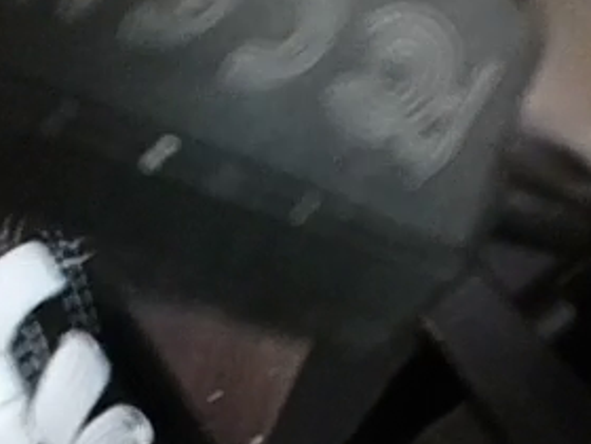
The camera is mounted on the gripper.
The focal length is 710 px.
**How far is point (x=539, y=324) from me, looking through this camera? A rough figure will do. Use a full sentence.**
The camera depth at point (x=539, y=324) is 7 cm.

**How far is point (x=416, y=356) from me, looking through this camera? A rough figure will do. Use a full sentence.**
The camera depth at point (x=416, y=356) is 8 cm.

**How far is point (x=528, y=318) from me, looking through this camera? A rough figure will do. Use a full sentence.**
The camera depth at point (x=528, y=318) is 7 cm.

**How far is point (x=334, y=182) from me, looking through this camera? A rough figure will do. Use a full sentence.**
The camera depth at point (x=334, y=182) is 3 cm.

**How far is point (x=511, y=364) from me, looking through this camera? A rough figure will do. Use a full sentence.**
The camera depth at point (x=511, y=364) is 7 cm.

